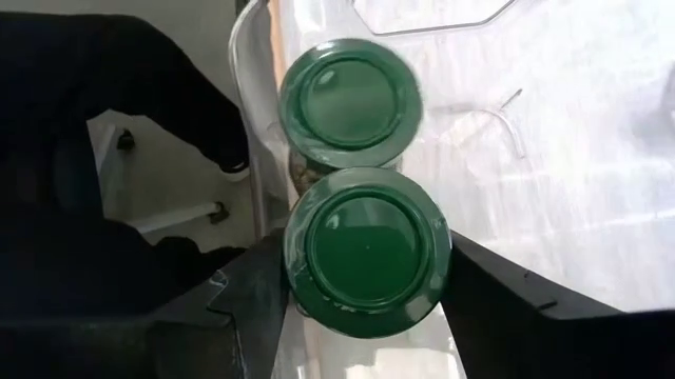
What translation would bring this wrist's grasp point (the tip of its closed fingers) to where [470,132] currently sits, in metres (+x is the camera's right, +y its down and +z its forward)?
(0.078, -0.056, 0.115)

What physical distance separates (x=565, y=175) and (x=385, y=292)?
20.1cm

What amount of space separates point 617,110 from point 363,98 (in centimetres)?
23.5

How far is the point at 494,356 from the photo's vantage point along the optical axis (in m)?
0.072

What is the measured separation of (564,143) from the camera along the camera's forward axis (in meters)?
0.227

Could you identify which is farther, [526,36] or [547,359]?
[526,36]

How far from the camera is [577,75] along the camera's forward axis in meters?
0.237

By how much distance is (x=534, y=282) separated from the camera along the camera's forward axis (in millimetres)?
70

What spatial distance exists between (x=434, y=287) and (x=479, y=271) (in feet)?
0.041

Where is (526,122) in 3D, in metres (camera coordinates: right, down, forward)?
(0.128, -0.044, 0.227)

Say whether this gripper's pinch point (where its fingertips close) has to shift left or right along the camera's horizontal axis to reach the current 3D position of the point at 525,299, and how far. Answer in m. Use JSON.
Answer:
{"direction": "right", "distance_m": 0.024}

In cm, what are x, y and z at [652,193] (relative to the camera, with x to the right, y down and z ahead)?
(20.8, 0.3, 22.3)

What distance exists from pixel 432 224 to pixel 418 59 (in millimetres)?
181

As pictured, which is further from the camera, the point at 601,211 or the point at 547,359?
the point at 601,211

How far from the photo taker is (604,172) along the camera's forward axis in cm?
22.4

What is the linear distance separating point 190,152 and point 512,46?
96.9cm

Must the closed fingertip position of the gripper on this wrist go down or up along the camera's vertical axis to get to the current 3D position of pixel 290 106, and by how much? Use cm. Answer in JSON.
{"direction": "up", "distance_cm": 4.1}

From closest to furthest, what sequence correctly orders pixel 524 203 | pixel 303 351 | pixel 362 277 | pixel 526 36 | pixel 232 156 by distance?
1. pixel 362 277
2. pixel 303 351
3. pixel 524 203
4. pixel 526 36
5. pixel 232 156

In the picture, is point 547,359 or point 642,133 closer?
point 547,359

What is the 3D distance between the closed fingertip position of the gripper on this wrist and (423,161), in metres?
0.124

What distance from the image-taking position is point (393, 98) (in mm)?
93

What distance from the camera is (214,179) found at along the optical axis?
101.4cm

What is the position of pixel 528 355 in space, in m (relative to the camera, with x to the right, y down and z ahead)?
(0.035, 0.030, 0.061)

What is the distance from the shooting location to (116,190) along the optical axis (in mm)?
1006

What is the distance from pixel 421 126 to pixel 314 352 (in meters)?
0.153

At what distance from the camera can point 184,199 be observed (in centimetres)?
100.3

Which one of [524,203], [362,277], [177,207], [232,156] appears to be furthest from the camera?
[177,207]
